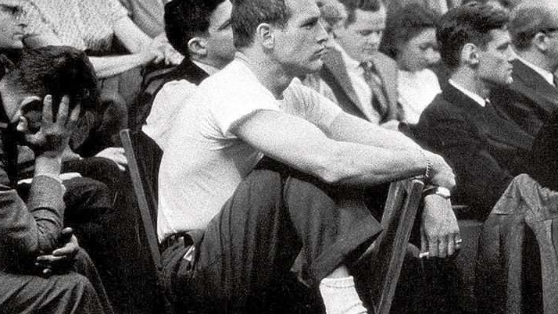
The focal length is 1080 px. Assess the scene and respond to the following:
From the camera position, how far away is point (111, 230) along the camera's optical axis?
3.06 metres

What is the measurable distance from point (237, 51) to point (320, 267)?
65 cm

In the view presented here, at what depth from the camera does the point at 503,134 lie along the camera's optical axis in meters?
3.49

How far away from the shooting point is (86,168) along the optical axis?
3.24 m

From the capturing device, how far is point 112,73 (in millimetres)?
3670

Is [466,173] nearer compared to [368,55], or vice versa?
[466,173]

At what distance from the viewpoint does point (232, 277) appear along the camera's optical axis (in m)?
2.63

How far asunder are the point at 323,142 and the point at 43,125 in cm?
69

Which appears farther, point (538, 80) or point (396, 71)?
point (396, 71)

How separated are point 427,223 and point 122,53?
156cm

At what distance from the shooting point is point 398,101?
4.60 meters

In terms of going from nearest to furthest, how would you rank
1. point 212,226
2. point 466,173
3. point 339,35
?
point 212,226, point 466,173, point 339,35

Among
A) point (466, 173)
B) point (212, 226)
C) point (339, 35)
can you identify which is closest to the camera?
point (212, 226)

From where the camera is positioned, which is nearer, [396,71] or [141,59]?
[141,59]

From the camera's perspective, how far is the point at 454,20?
144 inches

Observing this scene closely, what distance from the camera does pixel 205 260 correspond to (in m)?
2.64

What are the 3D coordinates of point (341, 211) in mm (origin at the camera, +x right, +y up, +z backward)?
(146, -127, -2534)

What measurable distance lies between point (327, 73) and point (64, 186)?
5.13 feet

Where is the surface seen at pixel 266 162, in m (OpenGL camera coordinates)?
(-0.03, -0.01, -2.60)

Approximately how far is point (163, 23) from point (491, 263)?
5.30ft

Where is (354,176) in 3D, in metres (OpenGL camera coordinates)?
(0.18, -0.05, -2.53)

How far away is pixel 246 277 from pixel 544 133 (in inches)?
34.7

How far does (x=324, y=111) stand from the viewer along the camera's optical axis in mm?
3033
